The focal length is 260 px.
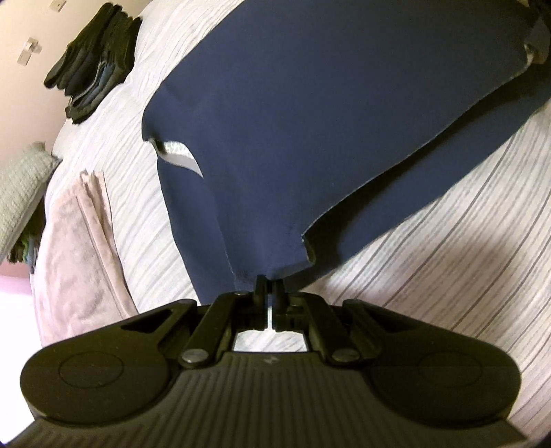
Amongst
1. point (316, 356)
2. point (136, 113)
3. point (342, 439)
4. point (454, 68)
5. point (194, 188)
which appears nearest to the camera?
point (342, 439)

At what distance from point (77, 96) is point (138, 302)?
0.694m

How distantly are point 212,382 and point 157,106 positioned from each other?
1.024 feet

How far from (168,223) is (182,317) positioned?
17.1 centimetres

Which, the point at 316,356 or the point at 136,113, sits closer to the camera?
the point at 316,356

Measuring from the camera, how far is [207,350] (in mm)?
61

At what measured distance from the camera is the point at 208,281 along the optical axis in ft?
0.658

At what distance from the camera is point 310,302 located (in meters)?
0.097

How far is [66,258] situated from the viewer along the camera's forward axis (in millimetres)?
264

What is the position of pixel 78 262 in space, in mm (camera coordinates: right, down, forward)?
(-256, 45, 262)

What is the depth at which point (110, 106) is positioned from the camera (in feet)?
1.410

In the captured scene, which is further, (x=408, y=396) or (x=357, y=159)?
(x=357, y=159)

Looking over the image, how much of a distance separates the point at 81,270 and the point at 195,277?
18.6cm

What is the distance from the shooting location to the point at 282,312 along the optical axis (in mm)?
103

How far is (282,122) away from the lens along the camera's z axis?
0.180 meters

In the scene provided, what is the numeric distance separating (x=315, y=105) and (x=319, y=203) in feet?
0.225

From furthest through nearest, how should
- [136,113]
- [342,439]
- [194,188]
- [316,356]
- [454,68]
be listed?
[136,113], [194,188], [454,68], [316,356], [342,439]

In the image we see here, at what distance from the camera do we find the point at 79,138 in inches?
20.34

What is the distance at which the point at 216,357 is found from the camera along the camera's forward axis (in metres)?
0.061

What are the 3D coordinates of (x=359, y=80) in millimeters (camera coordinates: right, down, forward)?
(55, -96, 143)

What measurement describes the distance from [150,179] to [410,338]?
11.12 inches

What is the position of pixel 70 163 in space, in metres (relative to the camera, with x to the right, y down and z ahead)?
(-0.539, -0.169, 0.507)

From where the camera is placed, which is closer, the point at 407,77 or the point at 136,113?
the point at 407,77
